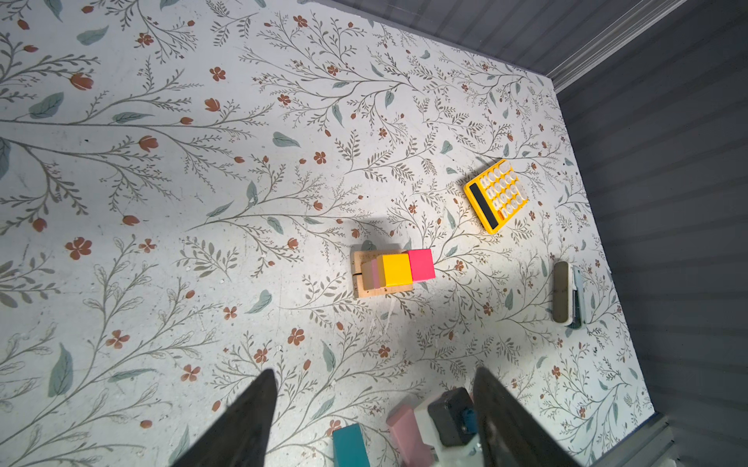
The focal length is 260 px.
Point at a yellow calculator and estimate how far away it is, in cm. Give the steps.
Pixel: (497, 193)
Edges: (483, 172), (510, 217)
Size in the image = √((510 − 483)² + (217 − 172)²) = 52 px
Actual size ≈ 8.5 cm
Distance from the camera = focal length × actual size ÷ size in the image = 260 × 8.5 ÷ 52 = 42.5 cm
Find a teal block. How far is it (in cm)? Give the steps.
Pixel: (349, 446)
Edges: (333, 446), (364, 445)
Size in the image = √((364 − 333)² + (446 − 445)²) = 31 px
Actual size ≈ 3.1 cm
Distance from the camera = focal length × actual size ÷ size in the image = 260 × 3.1 ÷ 31 = 26.0 cm
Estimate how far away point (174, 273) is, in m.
0.245
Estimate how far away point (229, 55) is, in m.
0.315
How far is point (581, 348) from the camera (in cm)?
46.4
